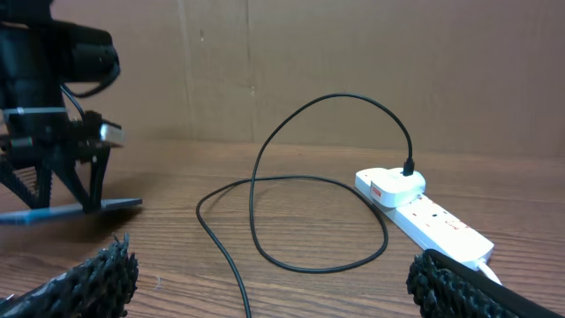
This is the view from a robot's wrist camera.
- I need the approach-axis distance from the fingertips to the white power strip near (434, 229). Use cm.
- That'd be 19.7 centimeters.
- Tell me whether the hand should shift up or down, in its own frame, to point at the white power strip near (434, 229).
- Move the gripper down.
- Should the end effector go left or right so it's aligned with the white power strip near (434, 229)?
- Right, no doubt.
